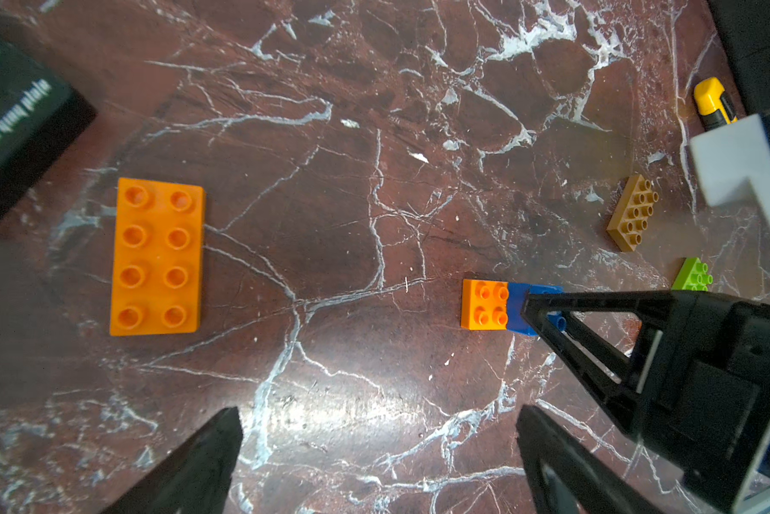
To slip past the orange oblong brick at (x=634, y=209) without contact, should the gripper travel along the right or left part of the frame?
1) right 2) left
2
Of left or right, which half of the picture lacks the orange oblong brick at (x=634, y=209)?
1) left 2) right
1
